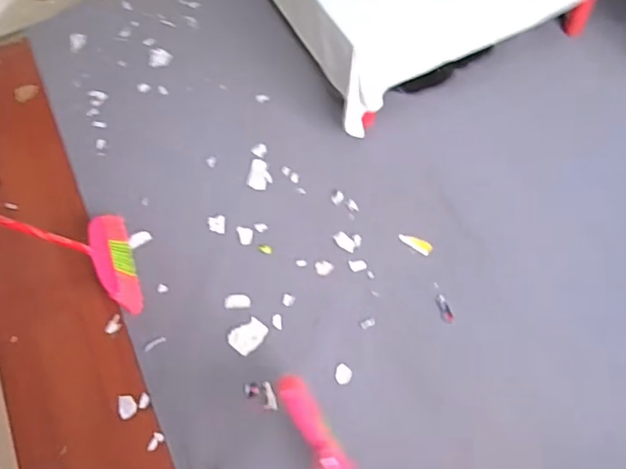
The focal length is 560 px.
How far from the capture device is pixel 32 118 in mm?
2206

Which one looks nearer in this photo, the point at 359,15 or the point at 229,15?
the point at 359,15

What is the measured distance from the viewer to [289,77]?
209.7 cm

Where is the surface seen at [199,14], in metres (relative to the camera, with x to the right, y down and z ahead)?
(-0.472, -0.921, 2.370)

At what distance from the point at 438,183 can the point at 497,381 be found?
2.192 feet

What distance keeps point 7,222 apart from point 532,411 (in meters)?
1.48

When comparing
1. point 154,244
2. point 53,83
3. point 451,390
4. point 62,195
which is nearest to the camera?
point 451,390

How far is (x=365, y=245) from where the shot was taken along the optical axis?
174.9cm

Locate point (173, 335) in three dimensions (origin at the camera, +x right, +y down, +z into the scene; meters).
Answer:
(-0.399, 0.288, 1.623)

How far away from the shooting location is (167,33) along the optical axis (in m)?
2.34

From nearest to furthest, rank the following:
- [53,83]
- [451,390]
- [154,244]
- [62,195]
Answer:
[451,390], [154,244], [62,195], [53,83]

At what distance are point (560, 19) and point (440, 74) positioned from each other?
52.4 centimetres

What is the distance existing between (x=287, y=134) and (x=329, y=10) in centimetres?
43.2

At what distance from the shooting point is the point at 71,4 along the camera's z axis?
250.9 cm

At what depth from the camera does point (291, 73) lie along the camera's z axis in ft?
6.88

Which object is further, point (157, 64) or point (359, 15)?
point (157, 64)

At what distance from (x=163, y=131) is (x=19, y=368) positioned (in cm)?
92.6

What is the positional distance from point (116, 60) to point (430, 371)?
5.612ft

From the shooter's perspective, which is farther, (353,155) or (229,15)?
(229,15)

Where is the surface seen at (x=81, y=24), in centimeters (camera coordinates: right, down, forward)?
(-97.2, -88.6, 240.3)

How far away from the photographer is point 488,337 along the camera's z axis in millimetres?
1631

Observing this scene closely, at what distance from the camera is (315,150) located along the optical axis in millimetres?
1944

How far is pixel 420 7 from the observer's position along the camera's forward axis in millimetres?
1816
